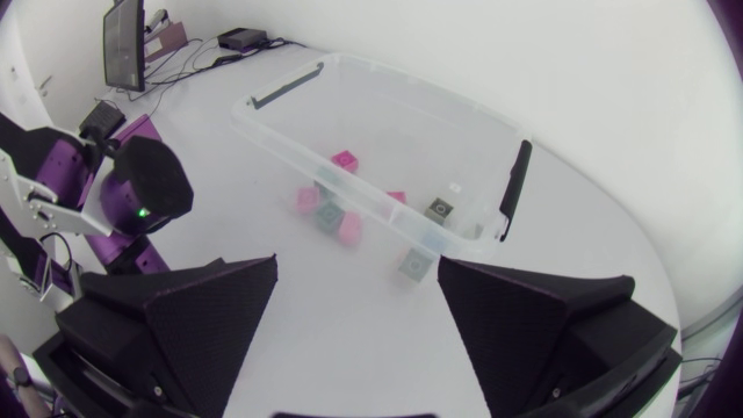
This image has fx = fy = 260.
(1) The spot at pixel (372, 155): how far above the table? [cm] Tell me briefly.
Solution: It's 0.0 cm up.
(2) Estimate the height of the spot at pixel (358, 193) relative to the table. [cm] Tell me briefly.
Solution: It's 17.3 cm up.
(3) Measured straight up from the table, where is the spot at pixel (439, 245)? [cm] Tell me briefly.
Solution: It's 17.1 cm up.
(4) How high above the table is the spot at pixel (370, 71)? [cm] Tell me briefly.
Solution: Its height is 16.3 cm.
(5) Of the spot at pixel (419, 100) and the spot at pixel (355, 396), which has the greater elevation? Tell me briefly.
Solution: The spot at pixel (419, 100) is higher.
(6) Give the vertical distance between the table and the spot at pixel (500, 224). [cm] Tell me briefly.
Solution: Its height is 17.5 cm.
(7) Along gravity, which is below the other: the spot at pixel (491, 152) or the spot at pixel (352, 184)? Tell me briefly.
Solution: The spot at pixel (491, 152) is lower.
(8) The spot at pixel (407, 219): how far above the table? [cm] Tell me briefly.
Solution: It's 17.5 cm up.
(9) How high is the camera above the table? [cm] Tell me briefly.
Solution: It's 31.4 cm up.
